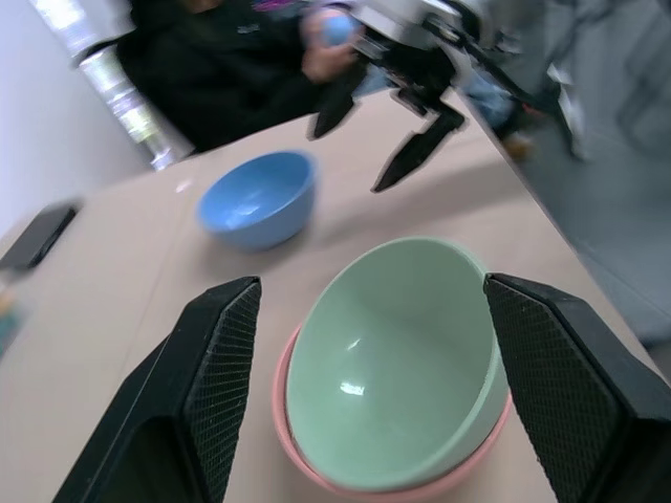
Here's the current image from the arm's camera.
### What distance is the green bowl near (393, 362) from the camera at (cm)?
26.9 cm

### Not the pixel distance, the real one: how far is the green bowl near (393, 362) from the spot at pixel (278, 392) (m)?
0.076 m

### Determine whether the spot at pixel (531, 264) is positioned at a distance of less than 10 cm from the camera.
No

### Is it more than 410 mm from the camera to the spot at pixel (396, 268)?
No

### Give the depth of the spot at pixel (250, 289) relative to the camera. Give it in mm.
94 mm

